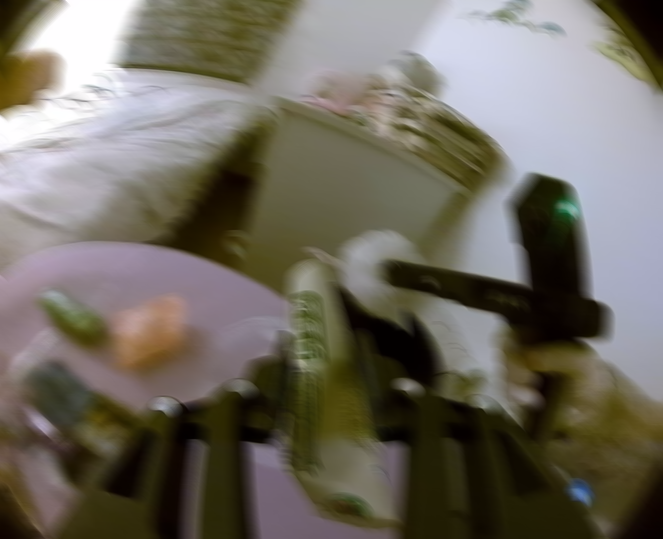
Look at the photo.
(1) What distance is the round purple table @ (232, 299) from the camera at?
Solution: 268mm
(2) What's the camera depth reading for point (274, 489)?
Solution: 142mm
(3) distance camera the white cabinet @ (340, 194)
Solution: 656mm
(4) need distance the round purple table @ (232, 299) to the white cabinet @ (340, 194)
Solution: 479mm
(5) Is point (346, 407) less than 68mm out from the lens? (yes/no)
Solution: no
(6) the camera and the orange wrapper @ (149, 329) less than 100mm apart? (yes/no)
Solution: no
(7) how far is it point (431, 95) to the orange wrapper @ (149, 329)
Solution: 1397mm
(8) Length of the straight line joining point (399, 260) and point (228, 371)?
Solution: 173mm
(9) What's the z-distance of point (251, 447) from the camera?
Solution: 163mm
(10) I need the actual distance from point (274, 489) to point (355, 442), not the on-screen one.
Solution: 126mm
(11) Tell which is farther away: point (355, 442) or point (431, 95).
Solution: point (431, 95)
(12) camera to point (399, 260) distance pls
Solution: 181mm
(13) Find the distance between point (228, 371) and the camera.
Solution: 206mm
